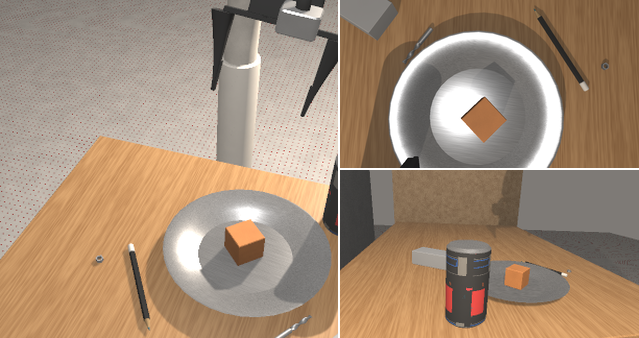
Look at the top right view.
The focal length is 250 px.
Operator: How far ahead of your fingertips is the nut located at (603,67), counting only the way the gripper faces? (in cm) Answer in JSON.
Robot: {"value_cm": 27.9}
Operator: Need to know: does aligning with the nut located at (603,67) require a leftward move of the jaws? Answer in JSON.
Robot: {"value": false}
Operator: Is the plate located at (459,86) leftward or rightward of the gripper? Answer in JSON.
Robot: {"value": "left"}
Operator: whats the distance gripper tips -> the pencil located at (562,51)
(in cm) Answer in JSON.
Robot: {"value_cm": 28.7}
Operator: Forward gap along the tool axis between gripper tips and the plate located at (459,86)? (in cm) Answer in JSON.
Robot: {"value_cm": 23.9}
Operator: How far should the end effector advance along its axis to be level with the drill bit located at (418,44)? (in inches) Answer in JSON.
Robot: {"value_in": 10.0}
